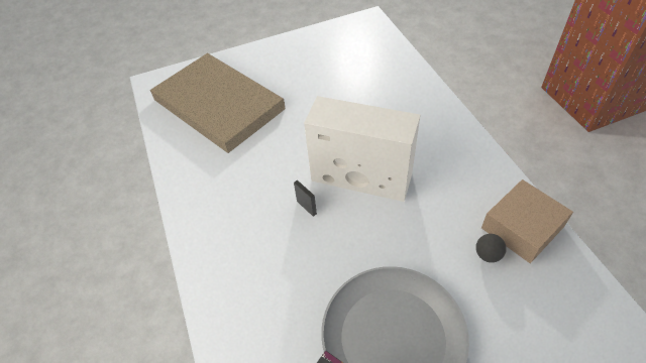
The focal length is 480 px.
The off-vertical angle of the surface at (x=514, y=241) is 0 deg.
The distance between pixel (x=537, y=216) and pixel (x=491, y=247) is 92 mm.
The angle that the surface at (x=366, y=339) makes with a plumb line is 90 deg.
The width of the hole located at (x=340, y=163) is 24 mm.
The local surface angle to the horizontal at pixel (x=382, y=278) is 38 deg.
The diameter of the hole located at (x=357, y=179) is 40 mm.
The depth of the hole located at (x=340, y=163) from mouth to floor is 6 mm.
